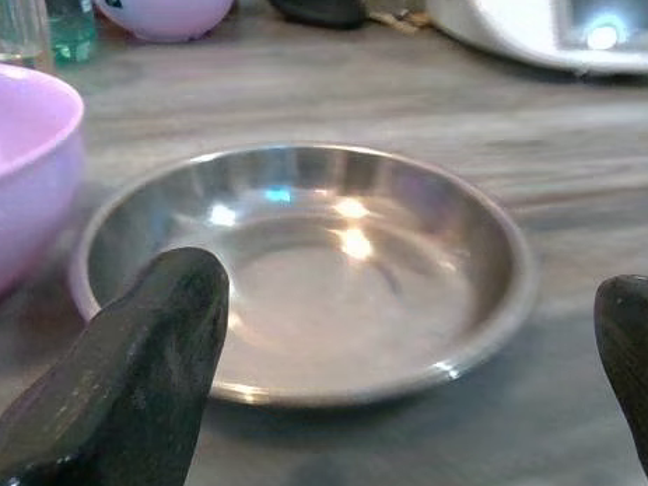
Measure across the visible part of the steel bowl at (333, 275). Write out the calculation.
Actual size ≈ 15.0 cm
Edge pixels: (70, 275), (538, 275)
Apparent size = 538 − 70 = 468 px
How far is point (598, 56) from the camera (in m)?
0.475
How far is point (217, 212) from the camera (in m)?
0.237
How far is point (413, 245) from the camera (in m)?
0.237
